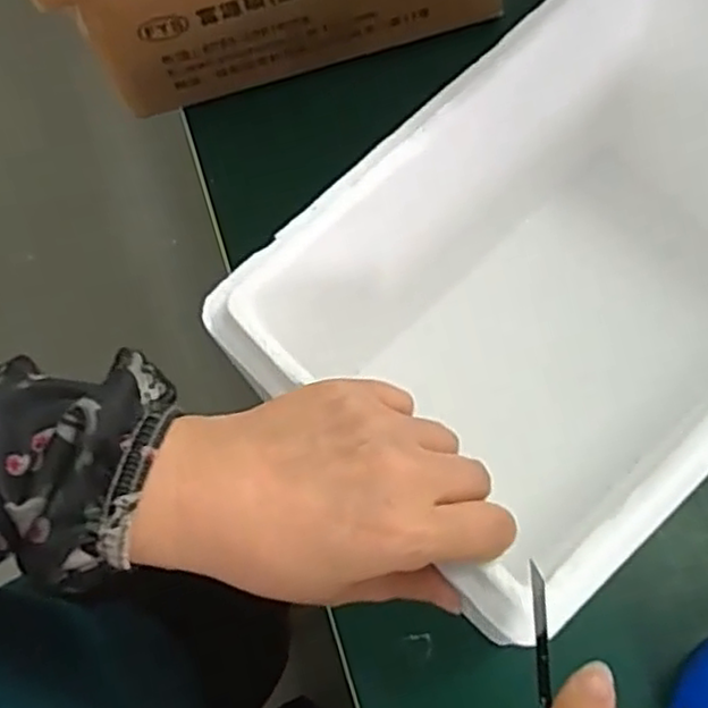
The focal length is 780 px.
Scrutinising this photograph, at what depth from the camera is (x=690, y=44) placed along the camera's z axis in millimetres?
381

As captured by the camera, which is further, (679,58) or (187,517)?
(679,58)

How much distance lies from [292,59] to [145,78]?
0.096m

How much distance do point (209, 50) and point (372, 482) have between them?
369 mm

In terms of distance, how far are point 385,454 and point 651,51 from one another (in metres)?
0.265

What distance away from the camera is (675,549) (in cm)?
41.8

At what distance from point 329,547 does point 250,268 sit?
13.0 centimetres

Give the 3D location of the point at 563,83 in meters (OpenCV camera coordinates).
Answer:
(0.105, -0.132, 0.395)

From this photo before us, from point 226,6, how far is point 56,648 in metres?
0.374

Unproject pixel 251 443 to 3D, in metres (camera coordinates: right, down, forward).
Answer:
(-0.034, 0.031, 0.262)

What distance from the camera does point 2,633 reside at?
30.7 cm

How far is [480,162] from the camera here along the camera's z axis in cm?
38.3

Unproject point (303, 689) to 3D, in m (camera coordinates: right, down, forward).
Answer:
(-0.068, 0.469, 1.042)

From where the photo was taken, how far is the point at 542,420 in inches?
17.55

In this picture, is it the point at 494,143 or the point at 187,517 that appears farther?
the point at 494,143

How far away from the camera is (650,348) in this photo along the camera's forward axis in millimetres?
429

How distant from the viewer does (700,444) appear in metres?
0.278

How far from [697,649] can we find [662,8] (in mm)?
329

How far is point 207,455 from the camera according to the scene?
0.849ft

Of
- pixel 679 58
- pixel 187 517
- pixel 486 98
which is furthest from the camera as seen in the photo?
pixel 679 58

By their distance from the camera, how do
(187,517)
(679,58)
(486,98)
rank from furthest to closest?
1. (679,58)
2. (486,98)
3. (187,517)

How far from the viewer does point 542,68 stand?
371 millimetres
